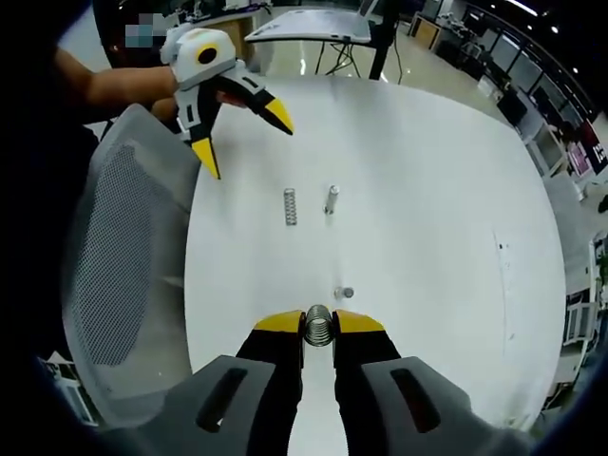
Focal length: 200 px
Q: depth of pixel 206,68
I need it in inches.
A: 6.0 inches
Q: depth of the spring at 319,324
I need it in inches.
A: 4.2 inches
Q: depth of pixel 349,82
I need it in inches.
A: 16.4 inches
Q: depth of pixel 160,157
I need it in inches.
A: 9.7 inches
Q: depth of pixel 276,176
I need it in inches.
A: 11.9 inches
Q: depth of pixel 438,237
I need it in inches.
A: 11.1 inches
